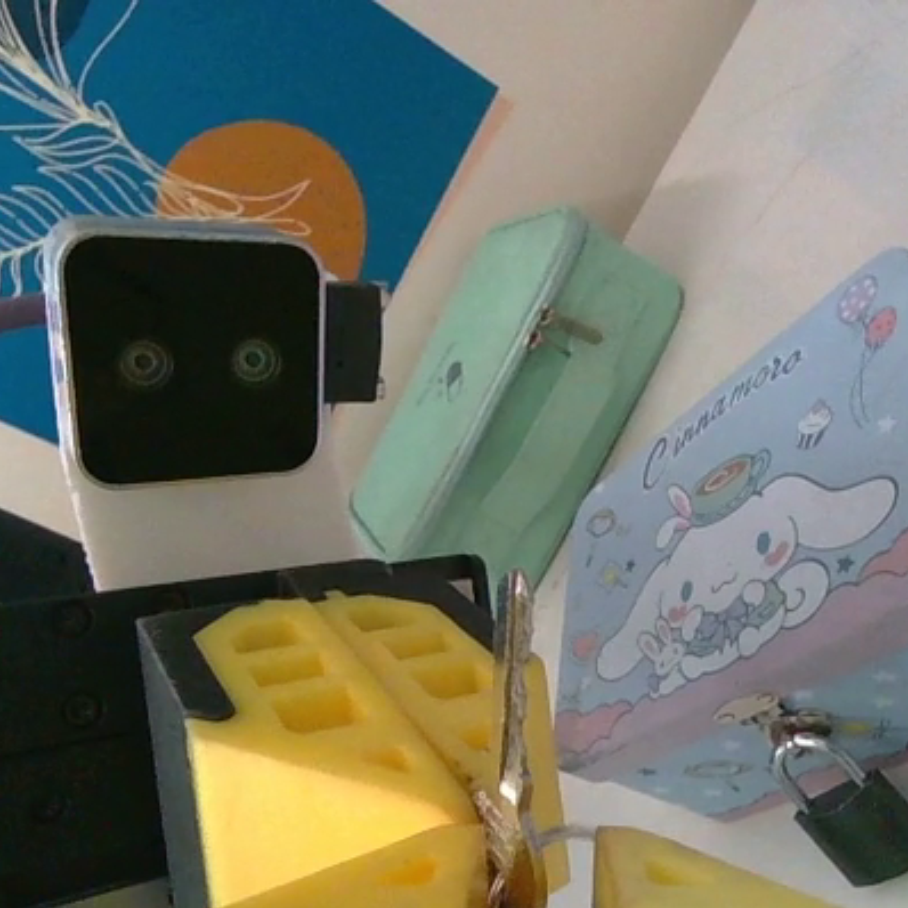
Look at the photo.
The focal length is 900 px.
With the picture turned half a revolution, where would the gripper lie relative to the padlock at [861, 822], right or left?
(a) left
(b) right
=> b
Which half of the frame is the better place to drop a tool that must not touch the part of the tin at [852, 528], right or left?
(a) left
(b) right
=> a
